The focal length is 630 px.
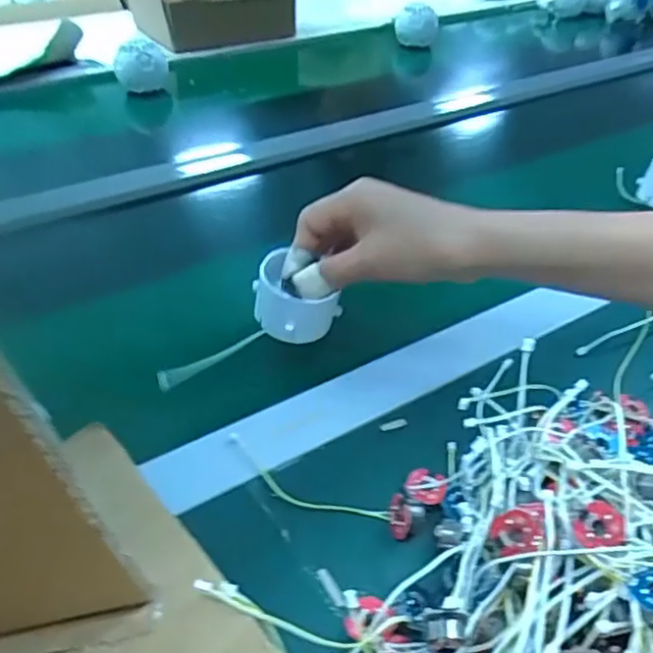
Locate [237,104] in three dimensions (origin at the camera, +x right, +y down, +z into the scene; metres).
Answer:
(-0.136, -0.339, 0.975)

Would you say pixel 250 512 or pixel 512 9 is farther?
pixel 512 9

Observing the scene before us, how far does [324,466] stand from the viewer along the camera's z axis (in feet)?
1.120

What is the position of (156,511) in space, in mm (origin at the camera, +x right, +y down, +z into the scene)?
(-69, 75, 257)

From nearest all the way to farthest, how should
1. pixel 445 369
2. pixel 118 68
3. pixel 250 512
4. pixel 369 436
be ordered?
pixel 250 512 → pixel 369 436 → pixel 445 369 → pixel 118 68

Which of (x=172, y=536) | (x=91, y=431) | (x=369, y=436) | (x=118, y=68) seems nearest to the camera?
(x=172, y=536)

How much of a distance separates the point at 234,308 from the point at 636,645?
0.330 meters

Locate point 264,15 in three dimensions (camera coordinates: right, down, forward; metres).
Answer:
(-0.093, -0.469, 0.963)

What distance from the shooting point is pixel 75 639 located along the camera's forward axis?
223 mm

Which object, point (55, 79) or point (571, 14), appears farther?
point (571, 14)

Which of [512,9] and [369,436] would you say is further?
[512,9]

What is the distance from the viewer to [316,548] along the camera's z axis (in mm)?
305

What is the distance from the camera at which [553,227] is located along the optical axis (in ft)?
1.072

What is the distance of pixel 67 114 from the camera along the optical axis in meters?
0.831

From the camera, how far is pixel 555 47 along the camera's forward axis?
1.177m

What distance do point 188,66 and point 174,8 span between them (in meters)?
0.085

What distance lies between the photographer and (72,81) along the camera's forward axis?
2.768ft

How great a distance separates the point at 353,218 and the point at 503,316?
0.466 feet

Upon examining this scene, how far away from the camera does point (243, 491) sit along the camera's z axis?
327 millimetres

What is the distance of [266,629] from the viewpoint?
222 millimetres

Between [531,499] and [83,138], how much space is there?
76.5cm

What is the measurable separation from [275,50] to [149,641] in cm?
91.1

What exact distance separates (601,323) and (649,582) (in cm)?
22.2
